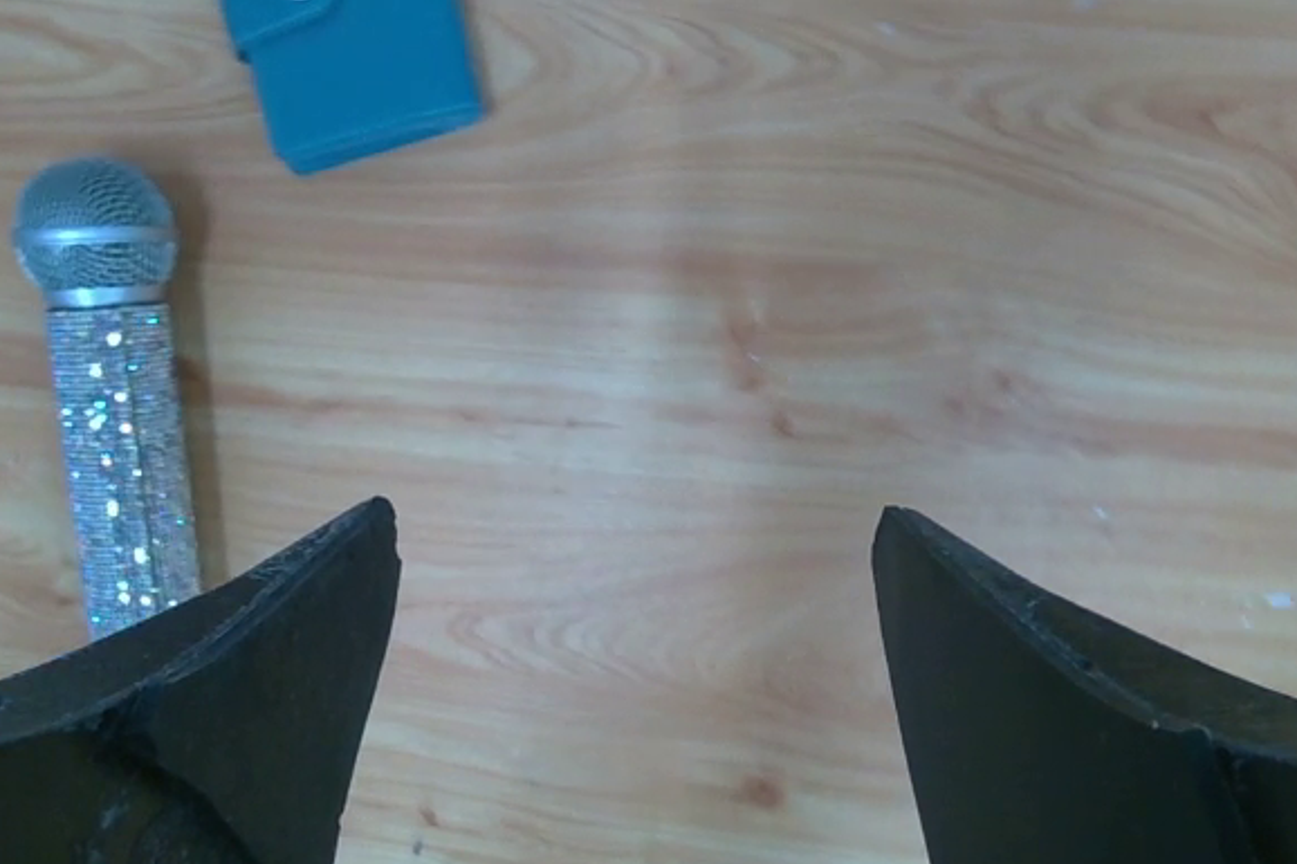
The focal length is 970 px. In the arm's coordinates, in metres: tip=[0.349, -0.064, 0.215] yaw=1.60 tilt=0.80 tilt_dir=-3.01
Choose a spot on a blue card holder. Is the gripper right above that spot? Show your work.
Blue card holder: pixel (344, 23)
Spot straight below the gripper: (694, 409)
Offset right in the picture ≈ -0.117 m
Offset up in the picture ≈ 0.129 m
Picture right, in the arm's axes = (cos(yaw), sin(yaw)) = (cos(1.60), sin(1.60)) = (-0.029, 1.000)
Picture up, in the arm's axes = (-sin(yaw), cos(yaw)) = (-1.000, -0.029)
Move = offset right × picture right + offset up × picture up = -0.117 × (-0.029, 1.000) + 0.129 × (-1.000, -0.029) = (-0.126, -0.121) m
Target = tip + move = (0.349, -0.064) + (-0.126, -0.121) = (0.223, -0.185) m
Length of the move = √((-0.126)² + (-0.121)²) = 0.175 m
Lined up (within 0.02 m)? 0.175 ≥ 0.02, so no
